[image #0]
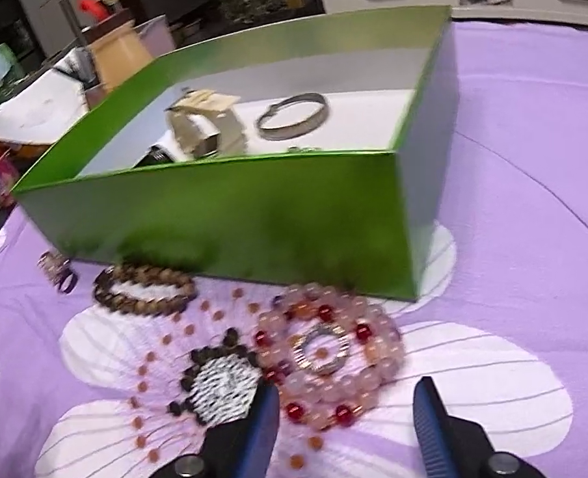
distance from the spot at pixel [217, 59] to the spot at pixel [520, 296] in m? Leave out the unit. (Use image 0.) 0.317
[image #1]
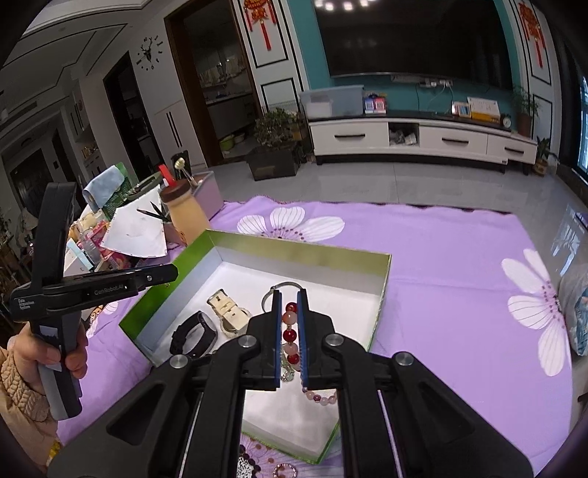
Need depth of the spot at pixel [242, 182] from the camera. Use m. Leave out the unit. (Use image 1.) 1.901
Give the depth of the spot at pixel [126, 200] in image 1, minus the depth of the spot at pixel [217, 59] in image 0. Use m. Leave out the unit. 0.195
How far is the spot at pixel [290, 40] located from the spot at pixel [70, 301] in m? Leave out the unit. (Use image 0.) 0.257
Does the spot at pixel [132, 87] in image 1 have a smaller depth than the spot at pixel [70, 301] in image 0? No
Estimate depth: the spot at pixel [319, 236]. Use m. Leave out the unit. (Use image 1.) 0.387
